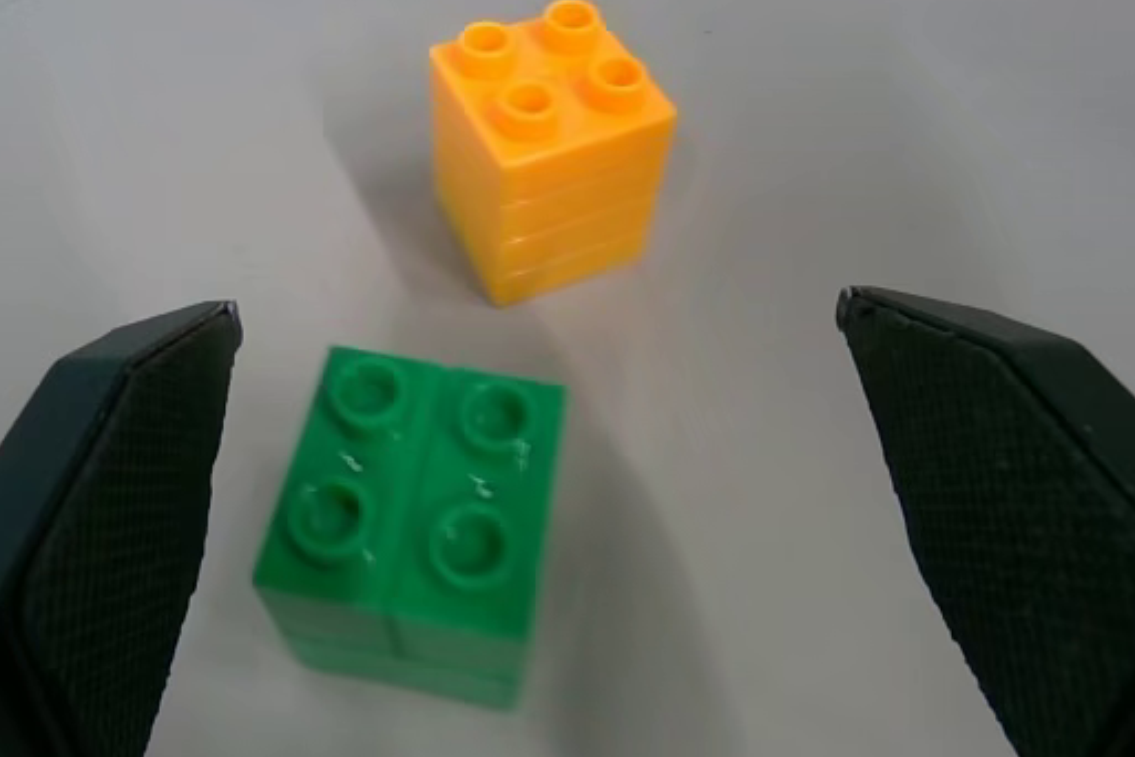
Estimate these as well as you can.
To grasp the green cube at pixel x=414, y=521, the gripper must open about 32 mm.
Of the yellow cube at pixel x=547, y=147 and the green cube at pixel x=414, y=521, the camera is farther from the yellow cube.
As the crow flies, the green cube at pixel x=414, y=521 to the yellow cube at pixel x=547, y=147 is 60 mm.
